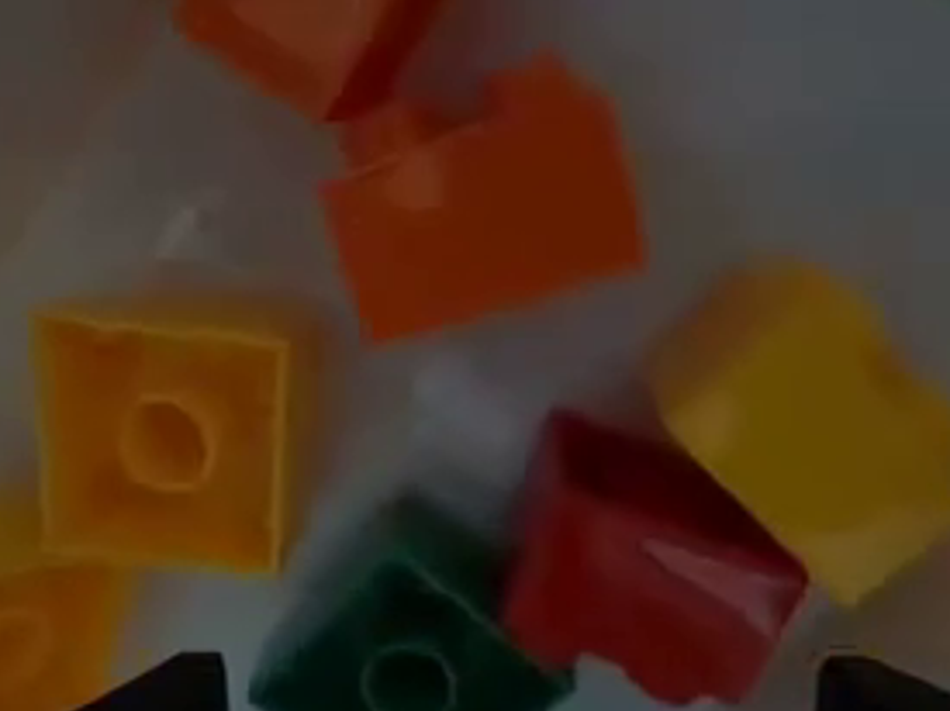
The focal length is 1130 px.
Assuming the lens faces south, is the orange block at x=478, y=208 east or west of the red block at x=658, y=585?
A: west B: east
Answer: B
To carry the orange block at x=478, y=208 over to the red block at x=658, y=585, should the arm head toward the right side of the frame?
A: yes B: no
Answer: A
